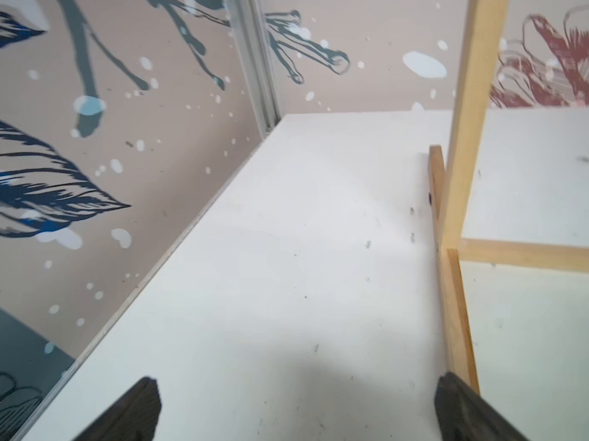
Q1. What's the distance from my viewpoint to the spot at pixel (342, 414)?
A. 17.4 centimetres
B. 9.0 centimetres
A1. A. 17.4 centimetres

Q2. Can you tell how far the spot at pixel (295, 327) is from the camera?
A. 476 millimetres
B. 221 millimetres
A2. B. 221 millimetres

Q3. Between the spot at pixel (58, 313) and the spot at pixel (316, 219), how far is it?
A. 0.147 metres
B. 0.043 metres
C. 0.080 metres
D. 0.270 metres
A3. D. 0.270 metres

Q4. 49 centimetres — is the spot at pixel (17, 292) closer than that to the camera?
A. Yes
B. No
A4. A. Yes

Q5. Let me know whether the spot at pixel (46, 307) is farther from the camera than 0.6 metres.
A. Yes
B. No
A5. B. No

